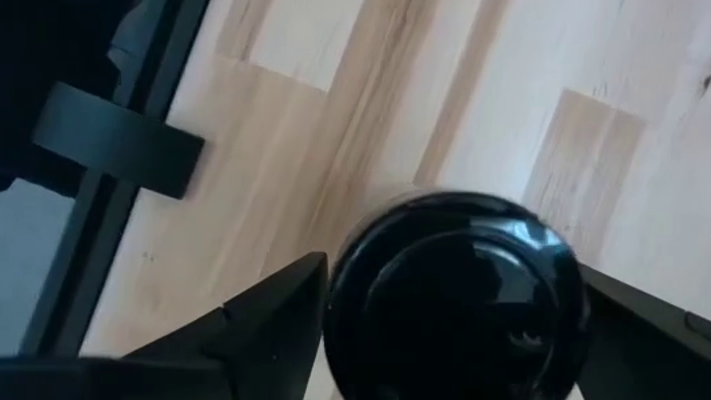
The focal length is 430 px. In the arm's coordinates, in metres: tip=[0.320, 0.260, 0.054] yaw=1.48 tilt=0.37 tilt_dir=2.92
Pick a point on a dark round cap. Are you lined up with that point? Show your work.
Dark round cap: pixel (452, 311)
Going straight down, the gripper lands at: (441, 272)
Gap right in the picture: about -0.003 m
Gap up in the picture: about 0.000 m
Picture right, in the arm's axes = (cos(yaw), sin(yaw)) = (cos(1.48), sin(1.48)) = (0.091, 0.996)
Picture up, in the arm's axes = (-sin(yaw), cos(yaw)) = (-0.996, 0.091)
Move = gap right * picture right + gap up * picture up = -0.003 * (0.091, 0.996) + 0.000 * (-0.996, 0.091) = (0.000, -0.003) m
Target = tip + move = (0.320, 0.260) + (0.000, -0.003) = (0.320, 0.257) m
Distance to move = sqrt(0.000^2 + (-0.003)^2) = 0.003 m
Lined up (within 0.02 m)? 0.003 < 0.02, so yes
